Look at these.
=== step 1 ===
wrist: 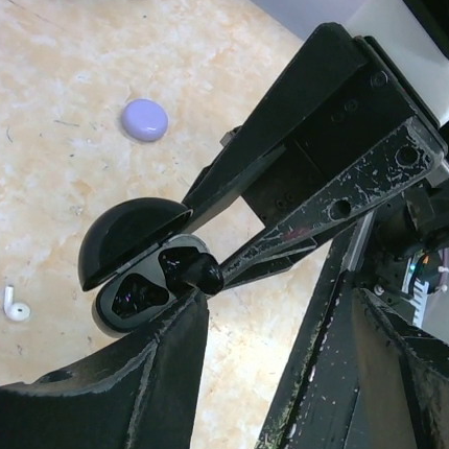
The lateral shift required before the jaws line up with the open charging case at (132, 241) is 4.9 centimeters to the left.
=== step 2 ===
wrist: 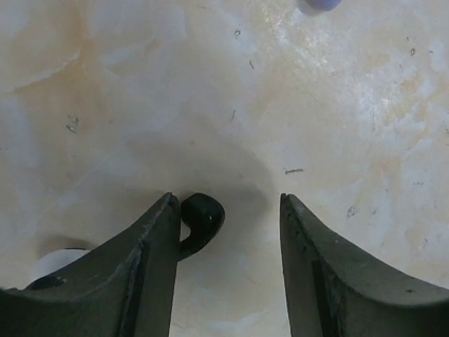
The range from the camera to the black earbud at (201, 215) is 15.1 centimeters.
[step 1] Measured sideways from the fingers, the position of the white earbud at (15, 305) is 22.3 centimeters to the left.
